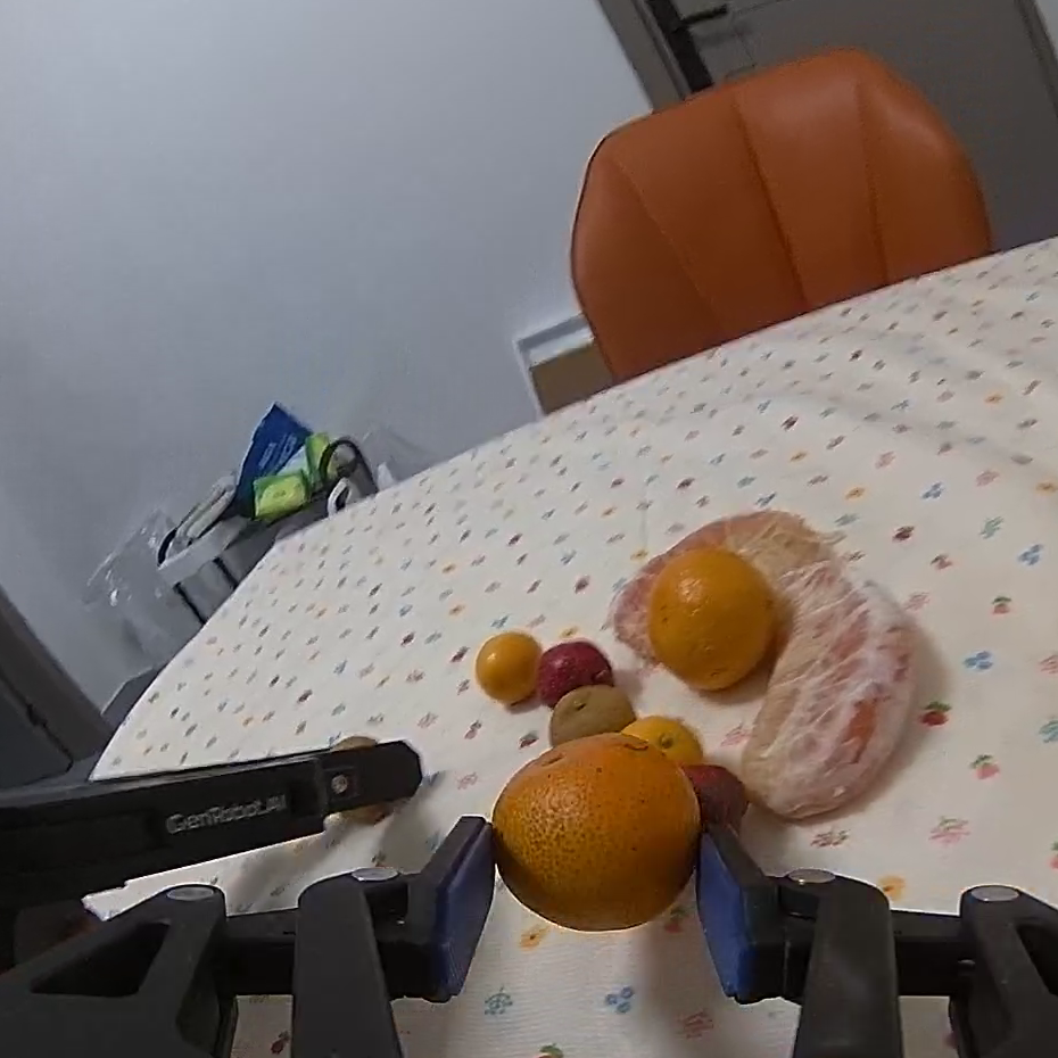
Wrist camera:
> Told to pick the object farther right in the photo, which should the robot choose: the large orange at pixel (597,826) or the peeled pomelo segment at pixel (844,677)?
the peeled pomelo segment
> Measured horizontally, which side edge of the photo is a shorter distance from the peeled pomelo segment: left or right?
right
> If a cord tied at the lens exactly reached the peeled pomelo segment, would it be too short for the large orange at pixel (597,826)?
no
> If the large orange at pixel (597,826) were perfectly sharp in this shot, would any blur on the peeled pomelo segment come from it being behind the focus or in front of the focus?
behind the focus
